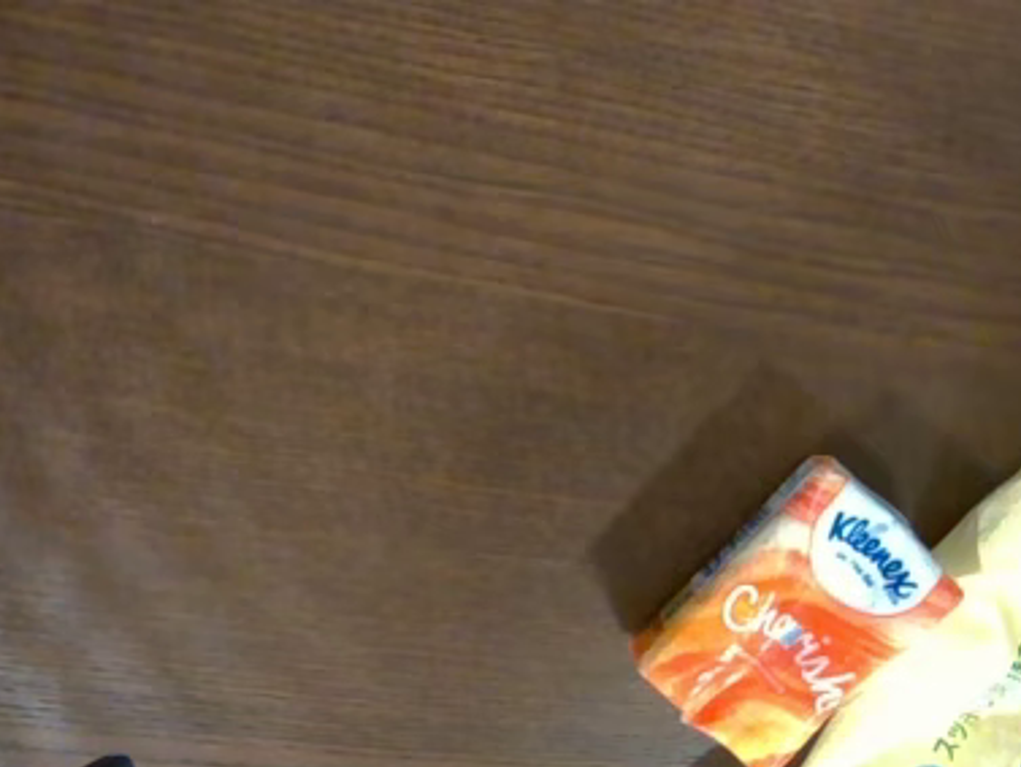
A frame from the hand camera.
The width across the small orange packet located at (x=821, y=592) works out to 4.9 centimetres.
